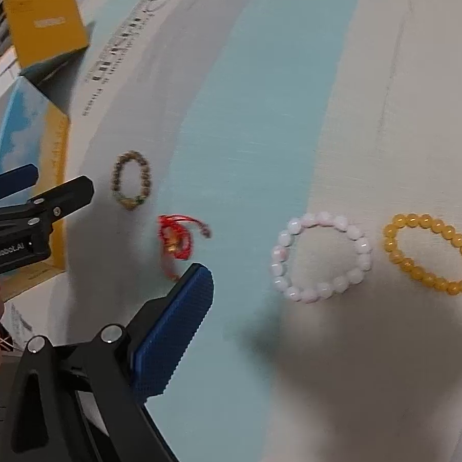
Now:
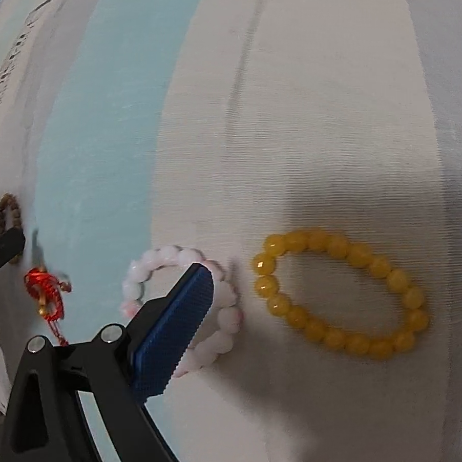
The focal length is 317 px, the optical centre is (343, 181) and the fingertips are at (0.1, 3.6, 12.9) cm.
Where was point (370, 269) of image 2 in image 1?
[452, 242]
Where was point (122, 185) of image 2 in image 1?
[284, 167]
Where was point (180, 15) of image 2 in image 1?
[328, 55]
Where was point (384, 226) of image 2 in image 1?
out of view
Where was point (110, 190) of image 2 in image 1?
[272, 169]
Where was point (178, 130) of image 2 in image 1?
[336, 140]
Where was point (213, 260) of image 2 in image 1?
[357, 224]
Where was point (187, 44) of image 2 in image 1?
[339, 81]
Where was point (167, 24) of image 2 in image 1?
[318, 60]
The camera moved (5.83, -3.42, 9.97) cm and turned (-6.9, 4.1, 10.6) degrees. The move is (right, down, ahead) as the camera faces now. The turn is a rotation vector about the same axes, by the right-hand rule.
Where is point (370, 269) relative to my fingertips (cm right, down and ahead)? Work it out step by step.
In image 1: (452, 242)
Lens distortion: small
With the camera's turn undone = (452, 242) rotated by (6.9, -4.1, -10.6) degrees = (432, 184)
Disparity in y = 184 - 269 = -85 px
Pixels from centre = 184 - 181 = 3 px
Depth = (focal length * move down - pixels from centre * move ahead) / disparity = (317 * (-3.42) - 3 * 9.97) / (-85) = (-1084.14 - 29.91) / (-85) = -1114.05 / (-85) = 13.1 cm
Right of the camera ~ 1.2 cm
Down from the camera ~ 3.8 cm
From the fingertips = (right, down, depth) - fingertips = (1.2, 3.8, 13.1) - (0.1, 3.6, 12.9) = (1.1, 0.2, 0.2) cm
Would the fingertips close on that exact spot? yes
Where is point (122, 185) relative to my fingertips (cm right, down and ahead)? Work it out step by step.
In image 1: (284, 167)
Lens distortion: too large to triangulate
Depth by eye ~ 15.4 cm
Right of the camera ~ -13.0 cm
Down from the camera ~ 0.2 cm
From the fingertips = (right, down, depth) - fingertips = (-13.0, 0.2, 15.4) - (0.1, 3.6, 12.9) = (-13.1, -3.4, 2.5) cm
Would the fingertips close on that exact spot? no
